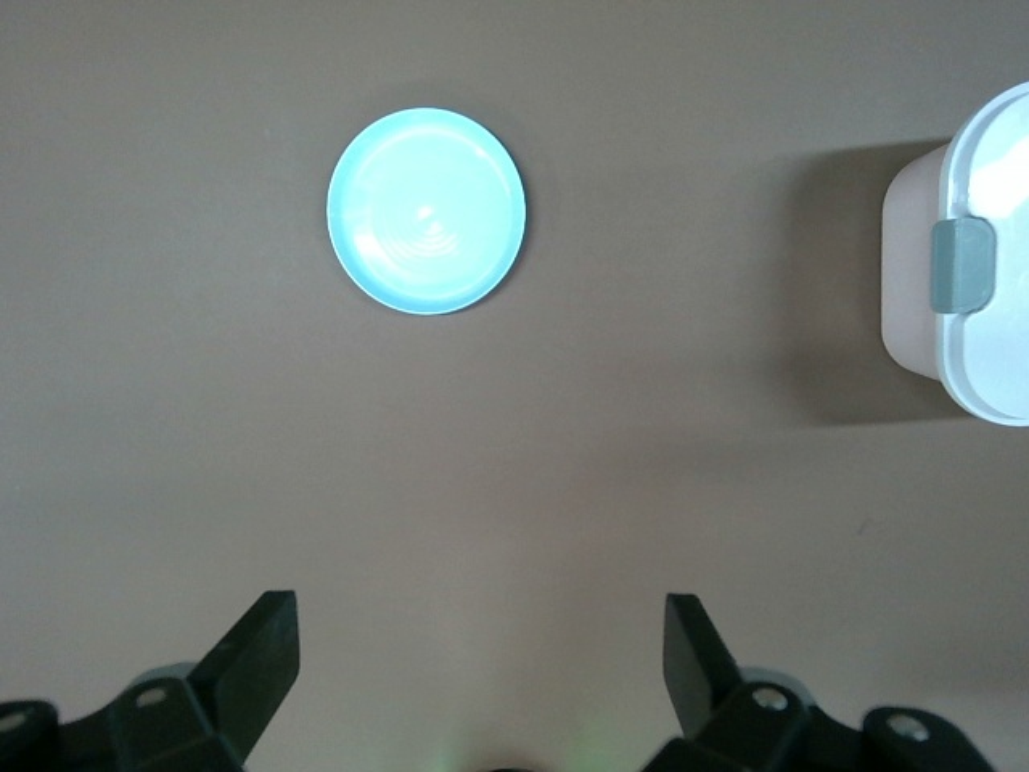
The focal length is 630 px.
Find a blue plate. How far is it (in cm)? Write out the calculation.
Location: (426, 211)
Opposite edges: (426, 108), (426, 314)
Size in pixels = 314 − 108 = 206 px
Actual size ≈ 18.6 cm
Distance = focal length × actual size / size in pixels = 630 × 18.6 / 206 = 56.9 cm
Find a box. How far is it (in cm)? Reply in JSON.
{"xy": [967, 266], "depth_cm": 42.7}
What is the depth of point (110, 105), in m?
0.587
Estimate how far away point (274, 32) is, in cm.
57.0
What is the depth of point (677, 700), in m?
0.136
